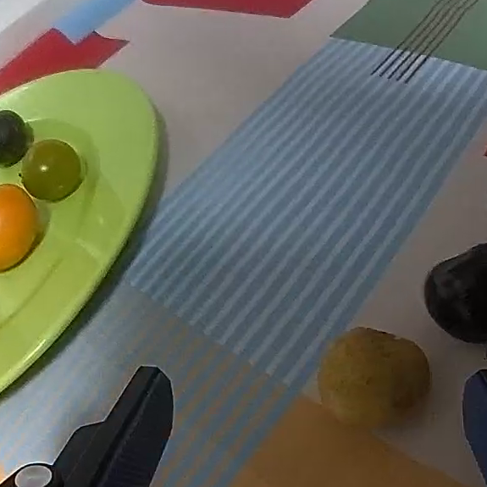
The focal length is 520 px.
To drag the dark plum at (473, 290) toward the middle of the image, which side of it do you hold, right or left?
Left.
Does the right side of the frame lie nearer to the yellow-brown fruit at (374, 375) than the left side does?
Yes.
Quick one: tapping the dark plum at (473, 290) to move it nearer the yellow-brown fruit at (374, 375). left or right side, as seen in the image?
Right.
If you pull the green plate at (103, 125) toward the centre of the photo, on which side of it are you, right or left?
Right.
